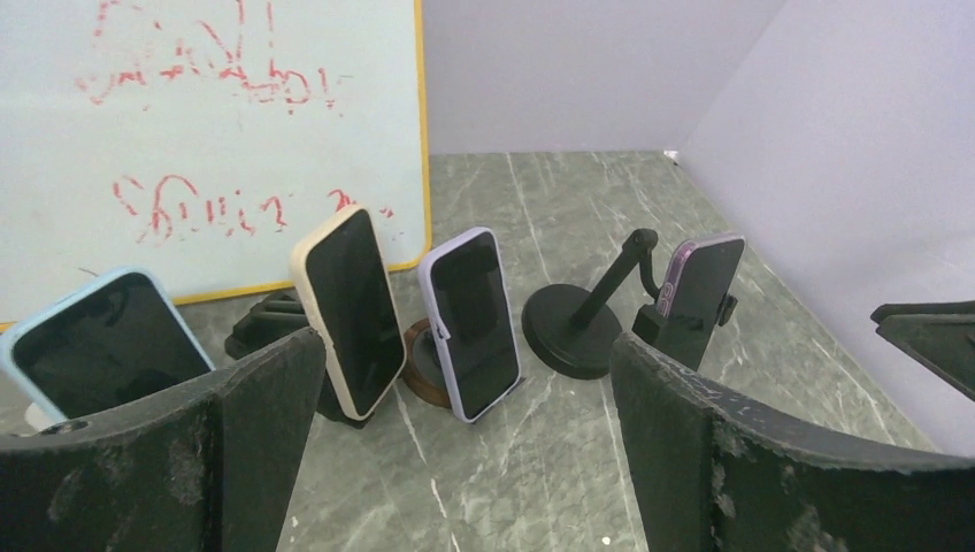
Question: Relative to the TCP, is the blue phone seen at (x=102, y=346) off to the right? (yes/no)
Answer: no

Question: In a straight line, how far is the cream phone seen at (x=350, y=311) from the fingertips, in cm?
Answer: 20.6 centimeters

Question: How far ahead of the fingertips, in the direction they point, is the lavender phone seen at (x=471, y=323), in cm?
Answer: 13.6 centimeters

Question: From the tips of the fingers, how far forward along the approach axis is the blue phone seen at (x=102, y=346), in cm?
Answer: 5.1 centimeters

